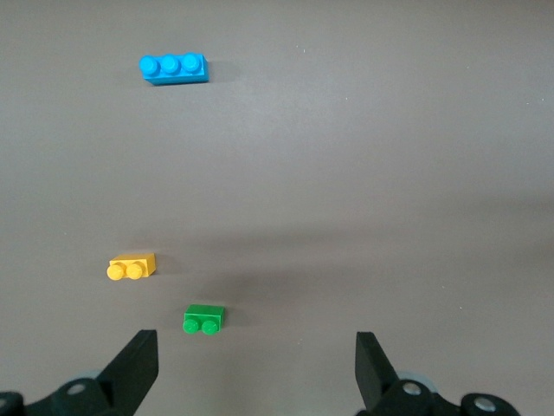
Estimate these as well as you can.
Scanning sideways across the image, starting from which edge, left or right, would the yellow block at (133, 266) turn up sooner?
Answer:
Left
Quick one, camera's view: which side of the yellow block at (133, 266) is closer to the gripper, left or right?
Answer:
Right
